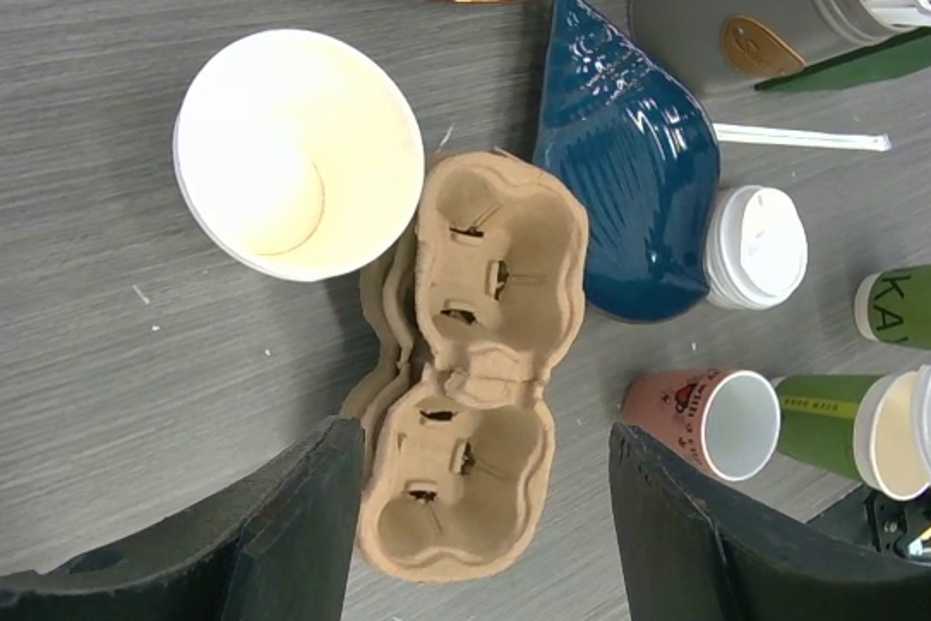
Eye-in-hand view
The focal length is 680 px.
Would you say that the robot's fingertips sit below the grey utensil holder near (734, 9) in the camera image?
yes
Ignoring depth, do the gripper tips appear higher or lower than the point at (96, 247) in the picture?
lower
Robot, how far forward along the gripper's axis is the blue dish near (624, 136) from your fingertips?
11.9 inches
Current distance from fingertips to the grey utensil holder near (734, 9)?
13.8 inches
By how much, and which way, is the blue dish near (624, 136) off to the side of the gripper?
right: 3.5 inches
